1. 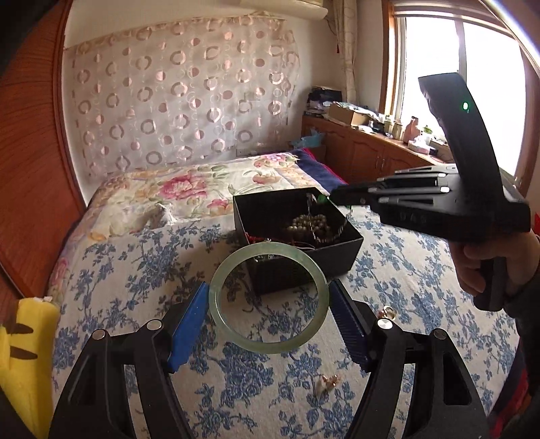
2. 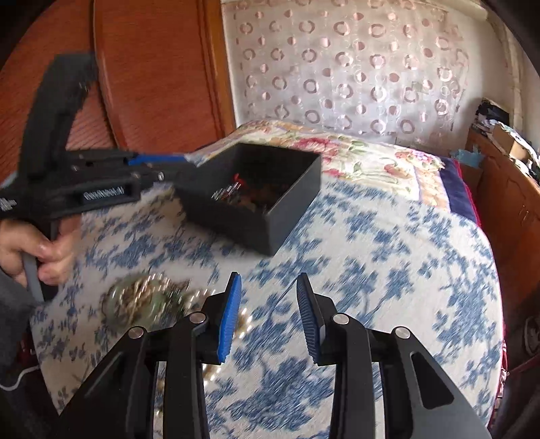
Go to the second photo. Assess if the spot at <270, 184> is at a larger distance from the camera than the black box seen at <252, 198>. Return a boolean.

True

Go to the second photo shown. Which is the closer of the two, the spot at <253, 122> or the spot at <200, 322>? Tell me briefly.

The spot at <200, 322> is the nearer one.

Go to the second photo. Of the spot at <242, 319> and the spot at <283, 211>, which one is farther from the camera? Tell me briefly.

The spot at <283, 211>, it's more distant.

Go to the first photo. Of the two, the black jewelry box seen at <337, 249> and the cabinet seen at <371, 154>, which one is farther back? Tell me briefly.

The cabinet is the farther one.

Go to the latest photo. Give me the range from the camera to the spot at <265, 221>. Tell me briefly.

Estimated at 7 inches.

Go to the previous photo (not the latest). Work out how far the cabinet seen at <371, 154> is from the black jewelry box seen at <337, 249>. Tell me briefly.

My estimate is 60 inches.

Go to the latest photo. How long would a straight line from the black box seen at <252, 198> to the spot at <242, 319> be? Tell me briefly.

The distance is about 6 inches.

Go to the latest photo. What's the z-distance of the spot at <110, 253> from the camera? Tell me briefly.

About 9 inches from the camera.

